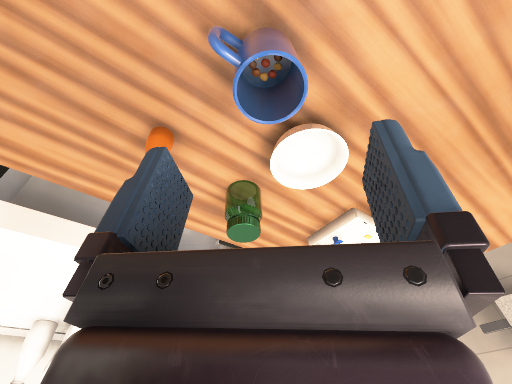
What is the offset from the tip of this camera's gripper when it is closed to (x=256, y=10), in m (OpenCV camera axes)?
(-0.006, -0.184, 0.147)

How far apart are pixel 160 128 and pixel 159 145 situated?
35 mm

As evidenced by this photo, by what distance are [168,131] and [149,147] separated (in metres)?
0.043

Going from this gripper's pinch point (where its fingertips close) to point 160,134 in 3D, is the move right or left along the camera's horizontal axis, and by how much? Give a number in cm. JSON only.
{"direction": "left", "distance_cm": 14.2}

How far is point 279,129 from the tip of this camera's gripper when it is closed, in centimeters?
27.2

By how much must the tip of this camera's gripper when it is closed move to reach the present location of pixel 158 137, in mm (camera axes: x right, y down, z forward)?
(-143, -62, 227)

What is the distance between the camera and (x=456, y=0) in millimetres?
278

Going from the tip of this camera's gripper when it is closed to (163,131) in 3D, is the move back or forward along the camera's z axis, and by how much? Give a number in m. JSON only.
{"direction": "forward", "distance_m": 0.238}

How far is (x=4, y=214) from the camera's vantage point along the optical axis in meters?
0.424

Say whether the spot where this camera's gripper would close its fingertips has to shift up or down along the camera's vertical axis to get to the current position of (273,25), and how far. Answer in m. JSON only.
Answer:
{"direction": "up", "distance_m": 0.175}

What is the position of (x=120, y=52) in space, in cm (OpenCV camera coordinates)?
(-16.1, -16.6, 30.2)

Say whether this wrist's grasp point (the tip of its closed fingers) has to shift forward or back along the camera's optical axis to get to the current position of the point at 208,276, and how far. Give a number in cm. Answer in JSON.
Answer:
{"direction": "back", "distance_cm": 6.4}

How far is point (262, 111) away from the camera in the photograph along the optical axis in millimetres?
294

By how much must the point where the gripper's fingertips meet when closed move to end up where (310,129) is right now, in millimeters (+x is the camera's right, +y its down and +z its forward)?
(66, -69, 207)

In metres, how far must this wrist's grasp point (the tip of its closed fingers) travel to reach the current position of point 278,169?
0.280

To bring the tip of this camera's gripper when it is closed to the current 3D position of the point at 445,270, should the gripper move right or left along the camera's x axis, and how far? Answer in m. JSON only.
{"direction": "right", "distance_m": 0.036}

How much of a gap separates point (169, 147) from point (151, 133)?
0.032m

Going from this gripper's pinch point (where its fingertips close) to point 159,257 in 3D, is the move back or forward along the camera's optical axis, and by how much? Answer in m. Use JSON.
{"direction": "back", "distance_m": 0.057}

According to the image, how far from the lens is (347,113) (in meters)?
0.373

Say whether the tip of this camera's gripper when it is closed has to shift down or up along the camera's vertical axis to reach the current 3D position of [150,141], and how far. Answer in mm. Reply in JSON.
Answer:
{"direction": "up", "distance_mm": 56}
